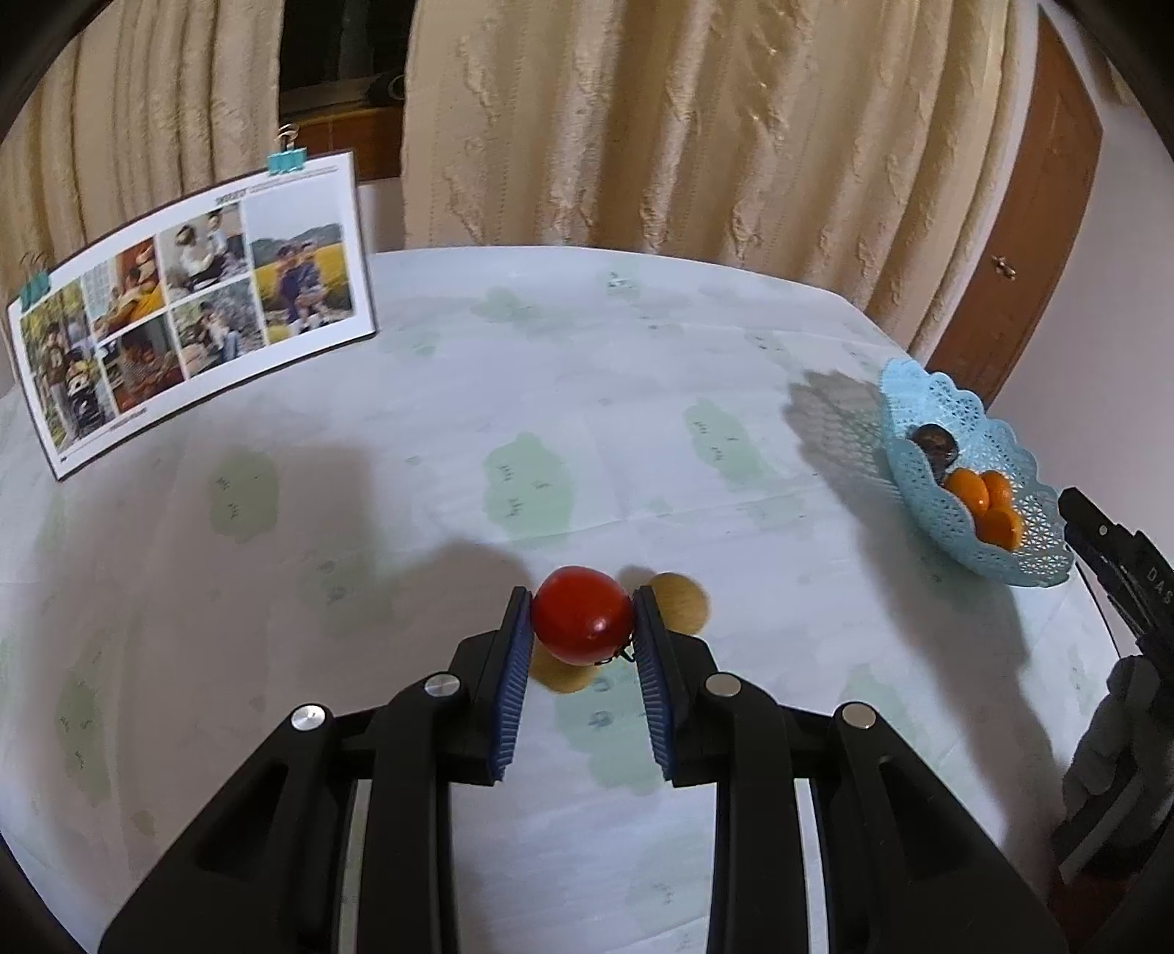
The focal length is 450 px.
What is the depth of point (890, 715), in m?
0.157
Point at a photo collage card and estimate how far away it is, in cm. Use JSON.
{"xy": [242, 279], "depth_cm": 21.5}
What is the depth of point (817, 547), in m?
0.221
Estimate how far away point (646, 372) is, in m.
0.305
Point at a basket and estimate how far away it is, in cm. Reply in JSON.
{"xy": [915, 395], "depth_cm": 30.1}
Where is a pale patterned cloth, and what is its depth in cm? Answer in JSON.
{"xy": [805, 140], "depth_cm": 56.3}
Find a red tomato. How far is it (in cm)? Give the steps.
Position in the image: (580, 614)
Edges: (545, 579), (618, 652)
Size in the image = √((618 - 545)² + (652 - 579)²) = 103 px
Real size ≈ 2.7 cm
Depth = focal length × real size / size in the image = 450 × 2.7 / 103 = 11.8 cm
